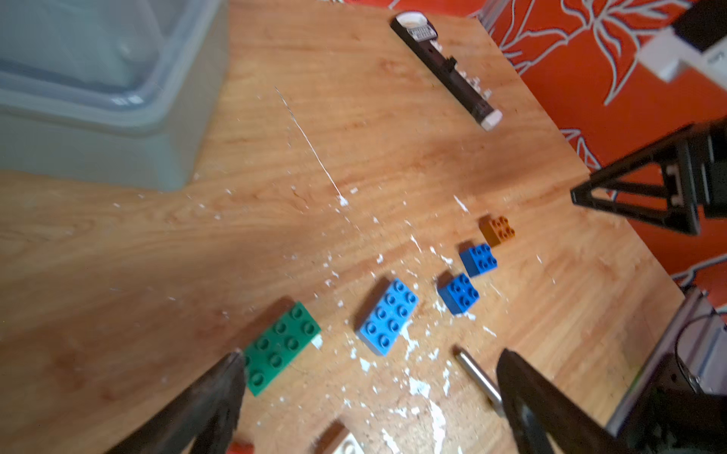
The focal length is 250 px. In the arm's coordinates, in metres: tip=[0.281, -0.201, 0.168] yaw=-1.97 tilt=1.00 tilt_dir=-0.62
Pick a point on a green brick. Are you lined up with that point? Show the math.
Green brick: at (273, 350)
Going straight down, the gripper lands at: (309, 365)
Error right in the picture ≈ -0.032 m
Error up in the picture ≈ 0.009 m
Picture right, in the arm's axes = (cos(yaw), sin(yaw)) = (cos(-1.97), sin(-1.97)) = (-0.389, -0.921)
Picture up, in the arm's axes = (-sin(yaw), cos(yaw)) = (0.921, -0.389)
Move = error right × picture right + error up × picture up = -0.032 × (-0.389, -0.921) + 0.009 × (0.921, -0.389) = (0.021, 0.026) m
New position = tip + move = (0.281, -0.201) + (0.021, 0.026) = (0.302, -0.175) m
Length of the move = √(0.021² + 0.026²) = 0.033 m
Lined up (within 0.02 m)? 0.033 ≥ 0.02, so no
